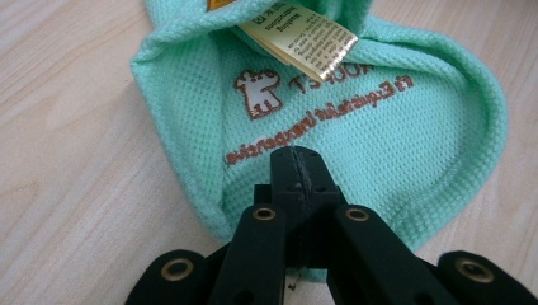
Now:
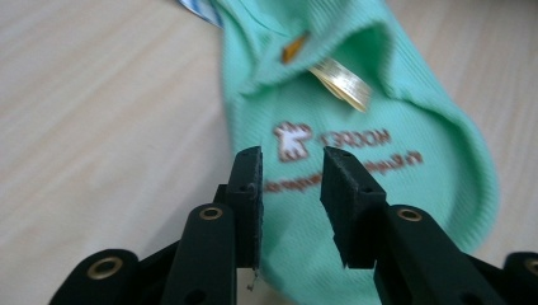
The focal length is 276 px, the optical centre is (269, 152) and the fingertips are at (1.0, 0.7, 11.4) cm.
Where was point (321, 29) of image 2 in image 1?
out of view
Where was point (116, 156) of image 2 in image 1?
[80, 89]
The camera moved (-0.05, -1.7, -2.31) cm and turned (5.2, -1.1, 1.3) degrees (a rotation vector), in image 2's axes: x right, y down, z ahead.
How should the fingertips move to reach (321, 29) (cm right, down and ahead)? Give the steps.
Match in image 1: out of view, so can't triangulate
Estimated depth: about 16.1 cm
Right of the camera = (x - centre x) * depth / focal length = (321 - 269) * 16.1 / 276 = 3.0 cm
Down from the camera = (y - centre y) * depth / focal length = (29 - 152) * 16.1 / 276 = -7.2 cm
Offset = (right, down, depth) - fingertips = (3.0, -7.2, 16.1) - (1.0, 0.7, 11.4) = (2.0, -7.9, 4.7) cm
Would closing now pinch that exact spot? no
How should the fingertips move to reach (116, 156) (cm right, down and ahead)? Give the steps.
Match in image 1: (80, 89)
Lens distortion: small
Corrected for the turn = (80, 89) rotated by (-5.2, 1.1, -1.3) degrees = (89, 120)
Disparity in y = 120 - 156 = -36 px
Pixels from centre = 120 - 152 = -32 px
Depth = (focal length * move down - pixels from centre * move ahead) / disparity = (276 * (-1.7) - (-32) * (-2.31)) / (-36) = (-469.2 - 73.92) / (-36) = -543.12 / (-36) = 15.1 cm
Right of the camera = (x - centre x) * depth / focal length = (116 - 269) * 15.1 / 276 = -8.4 cm
Down from the camera = (y - centre y) * depth / focal length = (156 - 152) * 15.1 / 276 = 0.2 cm
Offset = (right, down, depth) - fingertips = (-8.4, 0.2, 15.1) - (1.0, 0.7, 11.4) = (-9.4, -0.5, 3.7) cm
Would closing now pinch that exact spot? no
